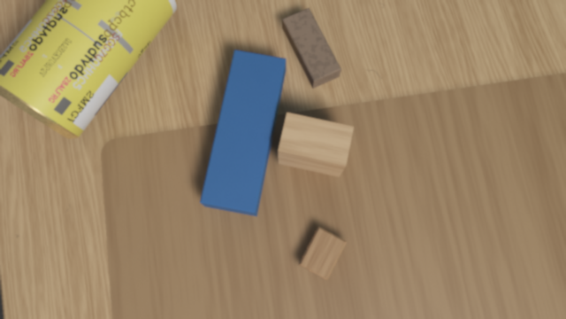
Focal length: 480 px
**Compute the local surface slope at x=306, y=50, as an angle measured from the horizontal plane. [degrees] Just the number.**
0

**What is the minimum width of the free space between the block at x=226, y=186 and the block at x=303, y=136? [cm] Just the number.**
0.8

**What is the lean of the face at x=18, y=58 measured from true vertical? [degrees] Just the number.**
78

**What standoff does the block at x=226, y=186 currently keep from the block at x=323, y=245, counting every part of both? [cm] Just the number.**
4.0

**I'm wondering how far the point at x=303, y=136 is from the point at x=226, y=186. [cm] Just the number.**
5.9

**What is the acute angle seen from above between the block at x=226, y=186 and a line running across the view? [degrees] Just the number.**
79

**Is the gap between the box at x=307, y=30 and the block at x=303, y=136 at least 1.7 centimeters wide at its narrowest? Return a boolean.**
True

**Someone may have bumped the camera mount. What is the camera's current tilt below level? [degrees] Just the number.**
77

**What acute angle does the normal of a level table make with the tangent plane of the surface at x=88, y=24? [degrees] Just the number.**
65

